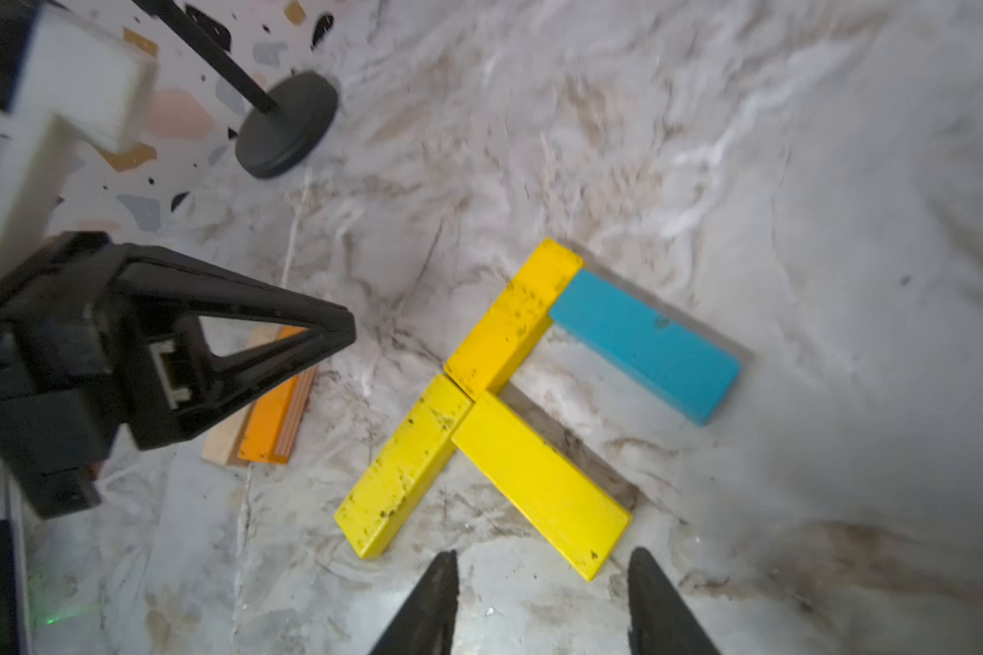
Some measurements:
In the wrist camera image, what side-to-side and up-down translation aligns the tool tip with the blue block near 670,359? Answer: 5.5 cm to the right, then 0.6 cm up
How far do I need to slide sideways to line up with the yellow bar near 417,451? Answer: 6.6 cm to the left
Project the fingertip-to-blue block near 670,359 vector onto the approach axis: how long is it? Answer: about 9.1 cm
